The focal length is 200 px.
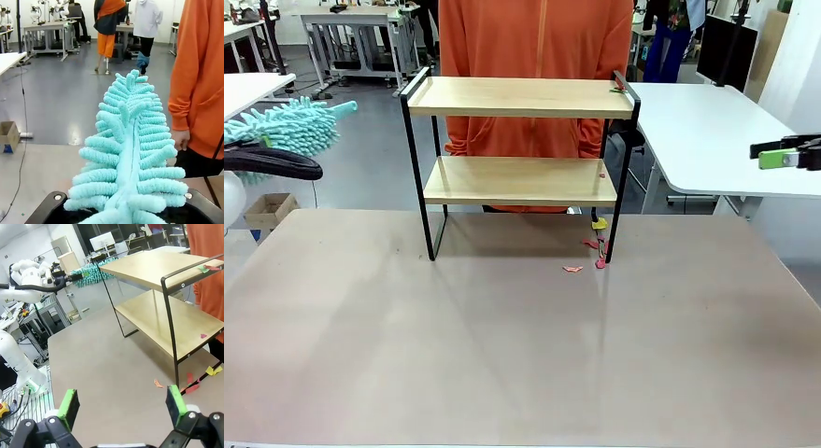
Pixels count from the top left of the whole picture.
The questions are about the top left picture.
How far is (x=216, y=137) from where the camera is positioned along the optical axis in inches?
25.45

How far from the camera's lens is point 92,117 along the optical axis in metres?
2.301

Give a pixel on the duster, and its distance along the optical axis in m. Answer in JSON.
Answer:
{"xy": [127, 160], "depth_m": 0.116}

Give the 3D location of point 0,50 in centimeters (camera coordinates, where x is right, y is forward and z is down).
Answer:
(-273.5, 410.2, -150.8)

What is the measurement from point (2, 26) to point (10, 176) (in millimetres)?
3193

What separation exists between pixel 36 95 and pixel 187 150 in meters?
2.481

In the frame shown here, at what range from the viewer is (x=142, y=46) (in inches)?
122.26

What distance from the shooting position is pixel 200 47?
0.568m

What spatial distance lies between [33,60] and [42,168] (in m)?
3.296

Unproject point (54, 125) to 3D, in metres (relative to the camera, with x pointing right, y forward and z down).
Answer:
(-0.644, 2.147, 0.148)

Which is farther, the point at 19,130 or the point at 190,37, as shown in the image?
the point at 19,130

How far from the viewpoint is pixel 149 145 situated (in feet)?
0.435

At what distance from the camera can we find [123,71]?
3562 millimetres

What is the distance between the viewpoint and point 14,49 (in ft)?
15.593

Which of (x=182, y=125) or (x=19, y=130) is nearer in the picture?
(x=182, y=125)

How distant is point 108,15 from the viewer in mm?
2969

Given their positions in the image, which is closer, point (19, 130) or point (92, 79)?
point (19, 130)

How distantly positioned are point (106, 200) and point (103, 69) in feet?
11.463
